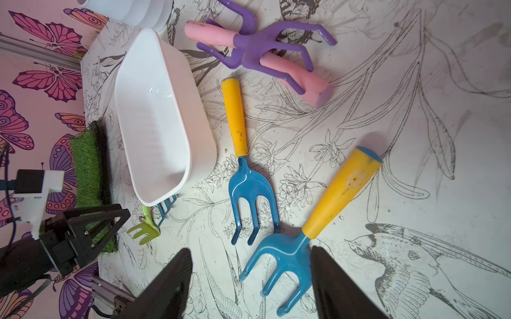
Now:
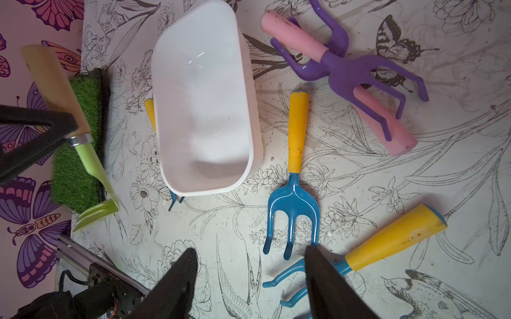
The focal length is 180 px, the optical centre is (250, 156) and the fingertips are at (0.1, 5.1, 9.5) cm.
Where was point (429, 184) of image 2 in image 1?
[361, 126]
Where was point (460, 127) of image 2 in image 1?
[372, 57]
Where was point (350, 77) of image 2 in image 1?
[257, 48]
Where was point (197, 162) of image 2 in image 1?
[171, 174]
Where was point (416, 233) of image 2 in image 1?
[352, 178]
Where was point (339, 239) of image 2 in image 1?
[297, 210]
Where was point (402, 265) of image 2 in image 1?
[360, 220]
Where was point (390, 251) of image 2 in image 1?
[336, 206]
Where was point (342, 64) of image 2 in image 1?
[249, 40]
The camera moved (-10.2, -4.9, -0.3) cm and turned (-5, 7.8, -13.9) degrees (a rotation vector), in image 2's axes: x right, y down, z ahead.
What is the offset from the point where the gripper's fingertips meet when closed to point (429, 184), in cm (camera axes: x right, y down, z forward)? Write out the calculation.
Match in image 1: (361, 126)
Lens distortion: small
Without the rotation = (361, 126) rotated by (5, -7.8, 13.9) degrees = (336, 136)
Shift in x = 336 - 429 = -93 px
Pixels from centre = 336 - 250 = 86 px
Depth = (focal length * move right - pixels from centre * move ahead) / shift = (180 * (-10.2) - 86 * (-0.3)) / (-93) = (-1836 - (-25.8)) / (-93) = -1810.2 / (-93) = 19.5 cm
Right of the camera = (x - centre x) * depth / focal length = (429 - 250) * 19.5 / 180 = 19.4 cm
Down from the camera = (y - centre y) * depth / focal length = (184 - 156) * 19.5 / 180 = 3.0 cm
From the fingertips = (right, down, depth) - fingertips = (19.4, 3.0, 19.5) - (0.1, 5.1, 9.5) = (19.3, -2.1, 10.0) cm
Is that point where the fingertips would close? no
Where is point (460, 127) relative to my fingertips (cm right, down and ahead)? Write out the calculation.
Match in image 1: (372, 57)
Lens distortion: small
Without the rotation = (372, 57) rotated by (5, -7.8, 13.9) degrees = (364, 74)
Shift in x = 364 - 460 = -96 px
Pixels from centre = 364 - 250 = 114 px
Depth = (focal length * move right - pixels from centre * move ahead) / shift = (180 * (-10.2) - 114 * (-0.3)) / (-96) = (-1836 - (-34.2)) / (-96) = -1801.8 / (-96) = 18.8 cm
Right of the camera: about 22.0 cm
Down from the camera: about -2.8 cm
From the fingertips = (right, down, depth) - fingertips = (22.0, -2.8, 18.8) - (0.1, 5.1, 9.5) = (21.9, -7.9, 9.3) cm
Is that point where the fingertips would close? no
